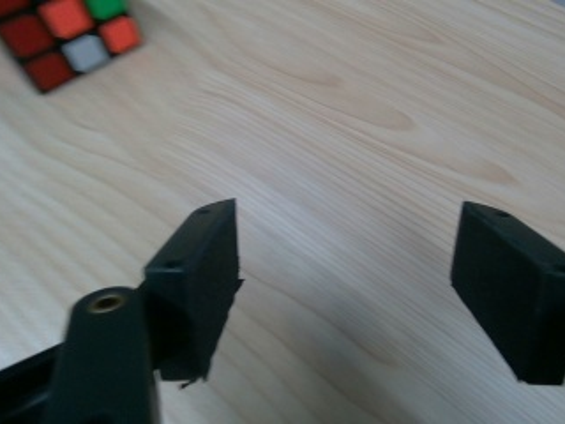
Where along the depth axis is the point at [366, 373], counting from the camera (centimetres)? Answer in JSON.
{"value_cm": 12.0}
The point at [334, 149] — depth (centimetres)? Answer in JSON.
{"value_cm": 16.6}
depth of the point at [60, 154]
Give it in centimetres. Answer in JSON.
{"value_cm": 16.9}
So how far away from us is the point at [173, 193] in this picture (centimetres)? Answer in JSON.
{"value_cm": 15.7}
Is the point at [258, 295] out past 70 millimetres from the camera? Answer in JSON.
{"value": true}
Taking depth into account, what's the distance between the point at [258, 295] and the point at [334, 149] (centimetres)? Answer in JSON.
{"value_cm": 7.2}
